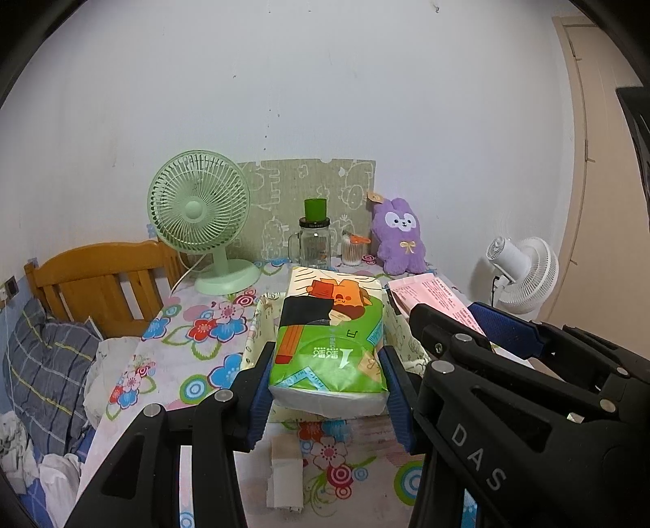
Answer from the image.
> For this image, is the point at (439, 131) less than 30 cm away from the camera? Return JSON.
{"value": false}
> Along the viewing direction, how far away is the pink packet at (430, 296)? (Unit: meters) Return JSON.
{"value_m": 0.143}
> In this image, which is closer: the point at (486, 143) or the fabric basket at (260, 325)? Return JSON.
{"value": "fabric basket at (260, 325)"}
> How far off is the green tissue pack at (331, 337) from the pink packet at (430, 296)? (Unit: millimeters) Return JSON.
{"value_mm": 73}
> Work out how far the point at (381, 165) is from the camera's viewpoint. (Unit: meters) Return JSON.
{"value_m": 0.639}
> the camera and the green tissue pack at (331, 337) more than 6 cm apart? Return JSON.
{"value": true}
